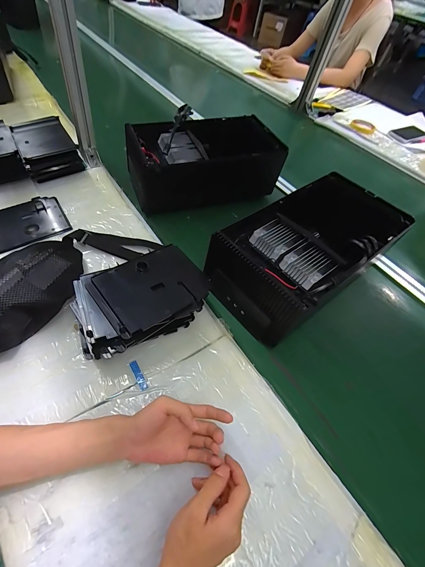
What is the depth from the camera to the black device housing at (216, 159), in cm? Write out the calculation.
Edges: (128, 170), (288, 147)
True size across the line of sight ≈ 40.9 cm
Apparent size = √((288 - 128)² + (170 - 147)²) = 162 px
Focal length ≈ 270 px
Depth = focal length · true size / apparent size = 270 · 40.9 / 162 = 68.2 cm
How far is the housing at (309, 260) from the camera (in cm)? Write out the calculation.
Edges: (225, 307), (365, 189)
True size across the line of sight ≈ 35.5 cm
Apparent size = √((365 - 225)² + (307 - 189)²) = 183 px
Depth = focal length · true size / apparent size = 270 · 35.5 / 183 = 52.4 cm
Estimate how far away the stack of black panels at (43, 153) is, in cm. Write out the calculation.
Edges: (38, 119), (58, 177)
True size across the line of sight ≈ 16.7 cm
Apparent size = √((58 - 38)² + (177 - 119)²) = 61 px
Depth = focal length · true size / apparent size = 270 · 16.7 / 61 = 73.9 cm
